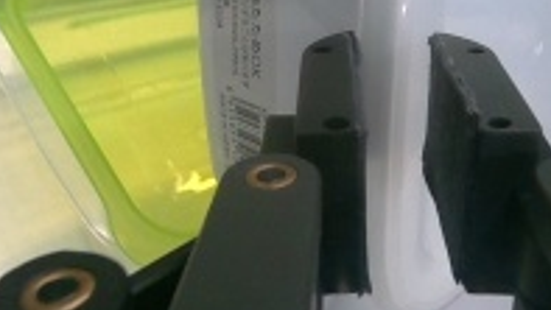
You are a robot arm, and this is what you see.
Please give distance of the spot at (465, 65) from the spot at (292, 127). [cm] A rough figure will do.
Somewhere around 3 cm.
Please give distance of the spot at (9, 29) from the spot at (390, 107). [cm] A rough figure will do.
Somewhere around 12 cm.
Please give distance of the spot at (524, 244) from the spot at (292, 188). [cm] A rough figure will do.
Somewhere around 3 cm.
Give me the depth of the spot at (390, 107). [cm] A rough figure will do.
It's about 11 cm away.
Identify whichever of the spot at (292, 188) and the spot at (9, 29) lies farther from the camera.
The spot at (9, 29) sits farther back.
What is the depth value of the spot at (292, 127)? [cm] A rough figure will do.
It's about 9 cm away.
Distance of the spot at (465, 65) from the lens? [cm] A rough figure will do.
Maybe 10 cm.
